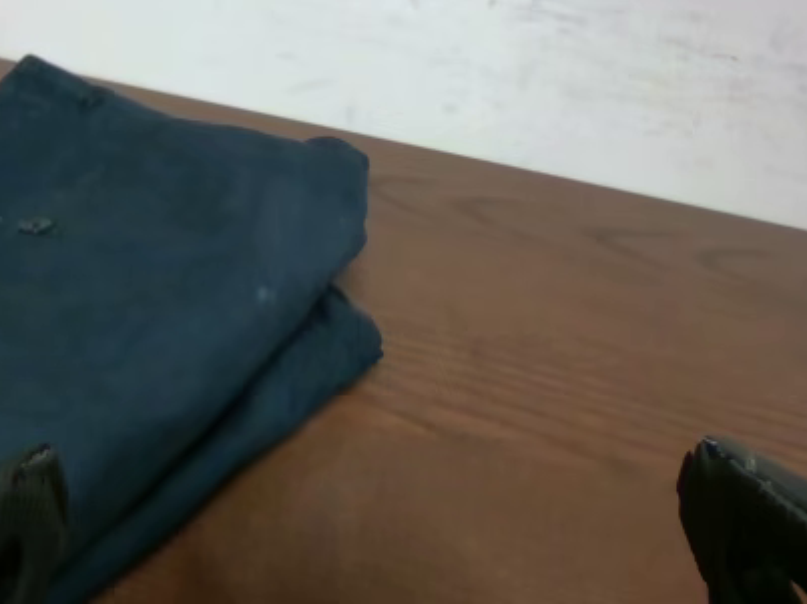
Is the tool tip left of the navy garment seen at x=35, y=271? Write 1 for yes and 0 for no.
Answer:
0
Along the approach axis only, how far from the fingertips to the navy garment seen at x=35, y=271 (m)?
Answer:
roughly 0.159 m
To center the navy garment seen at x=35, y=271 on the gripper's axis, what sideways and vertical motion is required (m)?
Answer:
left 0.137 m, down 0.053 m
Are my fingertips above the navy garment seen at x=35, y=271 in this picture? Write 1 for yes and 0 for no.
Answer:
0
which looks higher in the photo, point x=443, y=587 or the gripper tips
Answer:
the gripper tips
